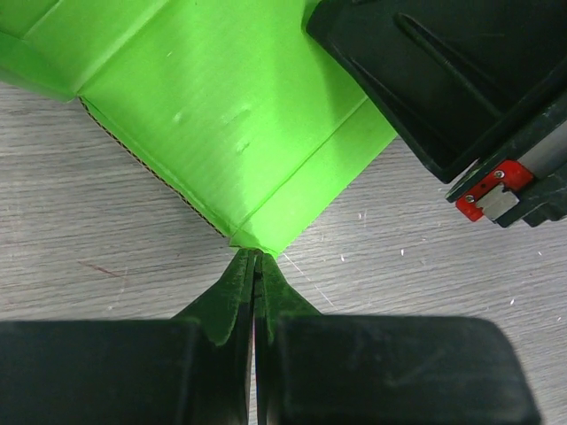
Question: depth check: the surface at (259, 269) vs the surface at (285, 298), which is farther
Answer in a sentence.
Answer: Comparing the surface at (259, 269) with the surface at (285, 298), the object at greater depth is the surface at (259, 269).

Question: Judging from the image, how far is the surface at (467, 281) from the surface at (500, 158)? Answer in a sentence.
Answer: In the real scene, the surface at (467, 281) and the surface at (500, 158) are separated by 13.8 centimetres, point to point.

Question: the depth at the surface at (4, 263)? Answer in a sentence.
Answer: Measured from the camera, the surface at (4, 263) is 13.6 centimetres away.

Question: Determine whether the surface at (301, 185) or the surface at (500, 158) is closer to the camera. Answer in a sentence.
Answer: Of the surface at (301, 185) and the surface at (500, 158), the one in front from the camera's view is the surface at (500, 158).

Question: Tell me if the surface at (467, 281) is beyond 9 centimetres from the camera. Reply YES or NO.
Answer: YES

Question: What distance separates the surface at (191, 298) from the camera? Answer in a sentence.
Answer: From the viewpoint of this photo, the surface at (191, 298) is 16.6 centimetres away.

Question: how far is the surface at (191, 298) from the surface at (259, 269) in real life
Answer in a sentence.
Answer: A straight line from the surface at (259, 269) to the surface at (191, 298) would be 6.1 centimetres long.

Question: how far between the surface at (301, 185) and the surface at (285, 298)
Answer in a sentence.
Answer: Measured in 3D, the distance from the surface at (301, 185) to the surface at (285, 298) is 7.7 centimetres.

